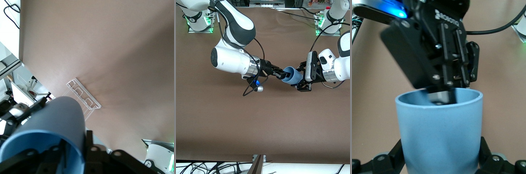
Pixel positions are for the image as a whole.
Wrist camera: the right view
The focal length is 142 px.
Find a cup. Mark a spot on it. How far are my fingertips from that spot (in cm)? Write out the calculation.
Where the fingertips would meet: pixel (443, 141), depth ≈ 16.4 cm
Cup: pixel (440, 134), depth ≈ 9.6 cm
Ahead = object depth - fingertip depth = 9.6 - 16.4 = -6.8 cm
Right of the fingertips ≈ 0.2 cm
Down from the fingertips ≈ -3.1 cm
Distance = √(ahead² + right² + down²) = √((-6.8)² + 0.2² + (-3.1)²) = 7.5 cm
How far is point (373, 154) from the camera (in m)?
0.43
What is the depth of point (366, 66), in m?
0.64
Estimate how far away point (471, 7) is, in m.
1.03
